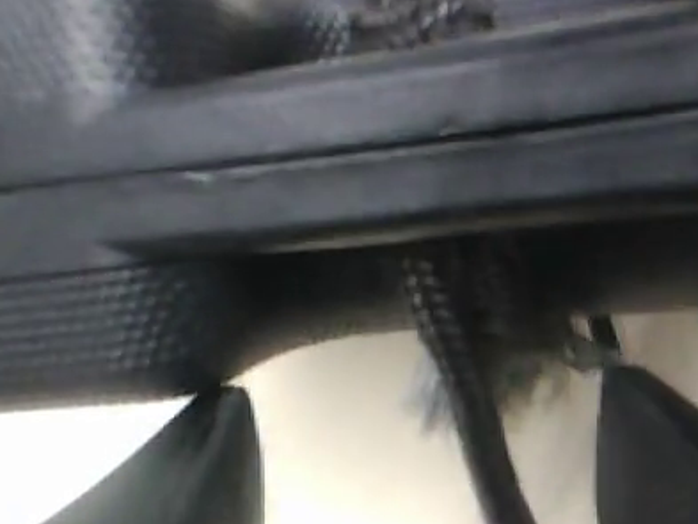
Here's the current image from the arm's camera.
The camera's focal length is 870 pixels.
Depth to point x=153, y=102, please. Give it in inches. About 3.7 inches from the camera.
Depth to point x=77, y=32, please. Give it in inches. About 3.7 inches from the camera.
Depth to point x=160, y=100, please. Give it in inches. About 3.7 inches from the camera.
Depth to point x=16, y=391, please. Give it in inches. About 4.1 inches from the camera.
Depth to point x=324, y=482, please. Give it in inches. About 9.6 inches from the camera.
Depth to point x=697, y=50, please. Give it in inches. About 3.2 inches from the camera.
